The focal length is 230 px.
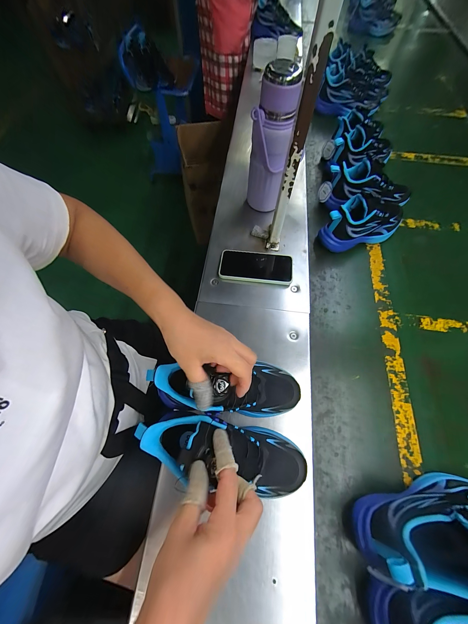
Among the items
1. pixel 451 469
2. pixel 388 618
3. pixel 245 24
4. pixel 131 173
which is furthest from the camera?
pixel 131 173

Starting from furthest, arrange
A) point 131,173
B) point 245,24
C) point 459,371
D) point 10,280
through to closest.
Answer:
point 131,173 > point 245,24 > point 459,371 > point 10,280

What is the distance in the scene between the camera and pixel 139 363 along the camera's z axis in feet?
1.423

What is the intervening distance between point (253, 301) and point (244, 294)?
26mm

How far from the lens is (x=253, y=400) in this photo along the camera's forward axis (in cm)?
33.6

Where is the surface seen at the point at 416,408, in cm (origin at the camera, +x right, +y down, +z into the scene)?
(33.8, 17.9, 42.2)

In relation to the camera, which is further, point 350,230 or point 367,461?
point 350,230

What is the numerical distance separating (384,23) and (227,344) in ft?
5.556

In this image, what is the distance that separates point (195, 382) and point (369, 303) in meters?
0.440

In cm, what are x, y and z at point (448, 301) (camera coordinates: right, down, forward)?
(50.3, -2.4, 53.5)

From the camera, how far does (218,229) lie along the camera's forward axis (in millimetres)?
588

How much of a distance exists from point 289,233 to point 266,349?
0.998ft

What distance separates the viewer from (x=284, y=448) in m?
0.324

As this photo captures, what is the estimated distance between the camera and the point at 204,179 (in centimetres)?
95.9

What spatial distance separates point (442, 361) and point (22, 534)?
0.649m

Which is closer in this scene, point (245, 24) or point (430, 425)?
point (430, 425)

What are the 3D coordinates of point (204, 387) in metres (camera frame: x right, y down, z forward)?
(-0.035, 0.090, 0.273)

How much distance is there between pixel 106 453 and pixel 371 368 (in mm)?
476

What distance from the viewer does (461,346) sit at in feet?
1.537

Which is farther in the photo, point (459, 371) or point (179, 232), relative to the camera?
point (179, 232)

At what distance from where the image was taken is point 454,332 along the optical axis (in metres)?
0.481

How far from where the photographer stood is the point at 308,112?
1.028ft

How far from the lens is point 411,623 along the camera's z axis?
10.04 inches
